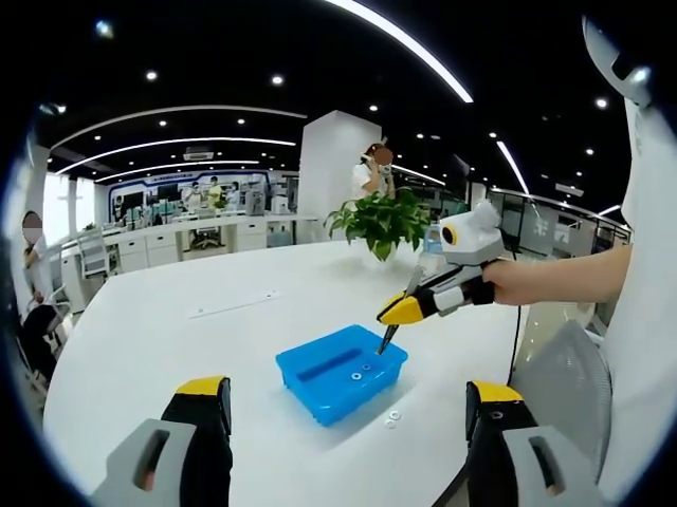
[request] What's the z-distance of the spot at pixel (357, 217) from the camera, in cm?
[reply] 77.8 cm
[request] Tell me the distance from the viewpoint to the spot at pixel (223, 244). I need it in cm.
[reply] 386.6 cm
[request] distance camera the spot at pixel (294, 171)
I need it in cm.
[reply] 510.1 cm
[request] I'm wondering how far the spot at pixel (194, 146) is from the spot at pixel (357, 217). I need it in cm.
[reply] 518.8 cm
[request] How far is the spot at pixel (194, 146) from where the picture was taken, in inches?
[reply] 137.3 in
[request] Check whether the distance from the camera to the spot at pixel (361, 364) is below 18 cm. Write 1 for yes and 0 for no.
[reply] 0
